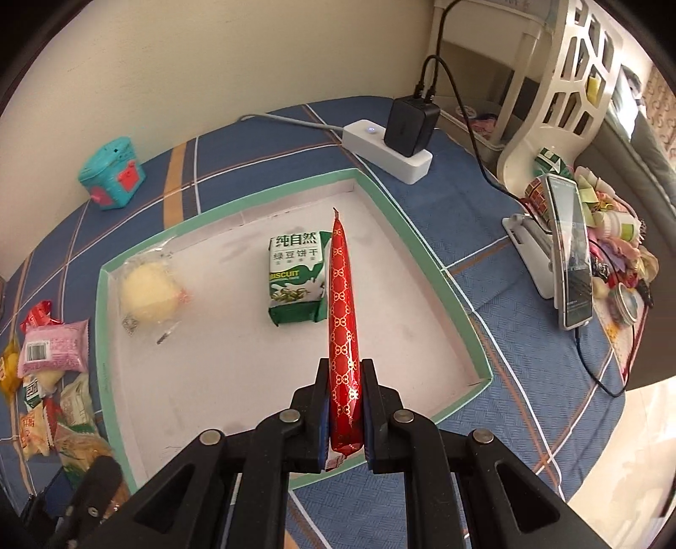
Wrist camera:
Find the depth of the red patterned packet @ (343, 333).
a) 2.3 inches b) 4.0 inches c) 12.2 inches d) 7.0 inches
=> b)
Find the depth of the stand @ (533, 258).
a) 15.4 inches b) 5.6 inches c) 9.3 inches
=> c)
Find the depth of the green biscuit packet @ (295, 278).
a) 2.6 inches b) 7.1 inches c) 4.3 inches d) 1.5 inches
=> b)
